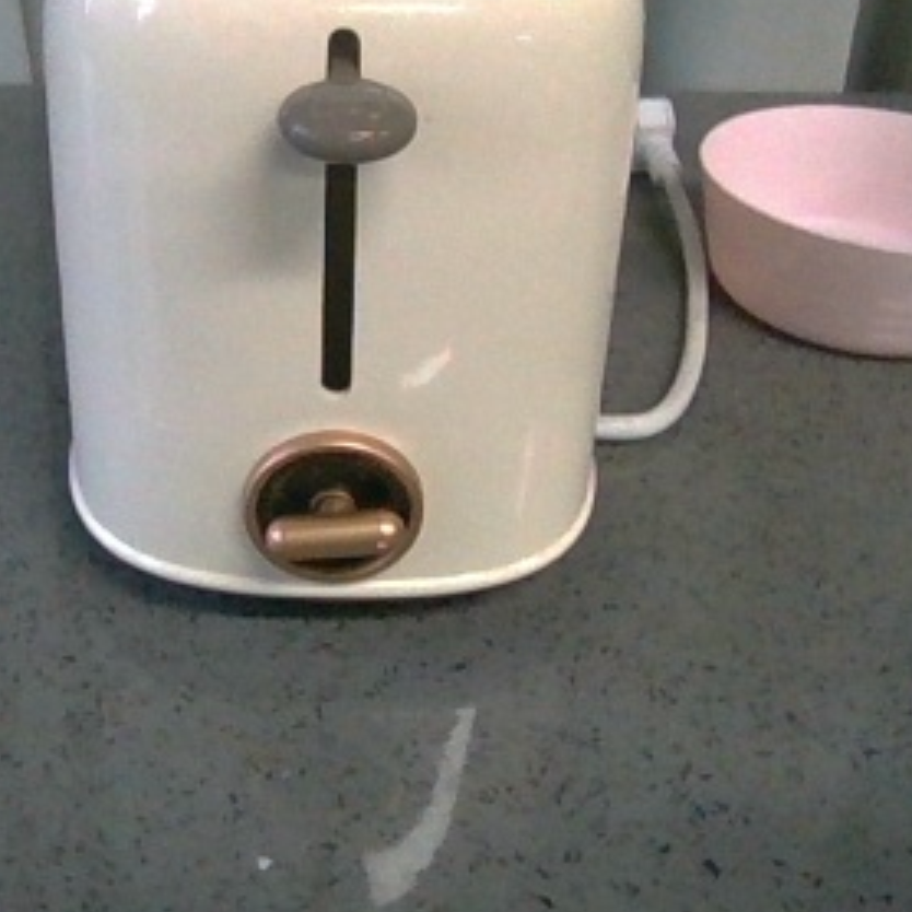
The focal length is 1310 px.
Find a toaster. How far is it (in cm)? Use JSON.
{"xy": [342, 103], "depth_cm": 22.3}
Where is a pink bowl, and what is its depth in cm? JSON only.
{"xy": [867, 198], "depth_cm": 48.3}
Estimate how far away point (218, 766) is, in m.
0.28
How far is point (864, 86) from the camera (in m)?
0.66
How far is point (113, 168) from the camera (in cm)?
25.7
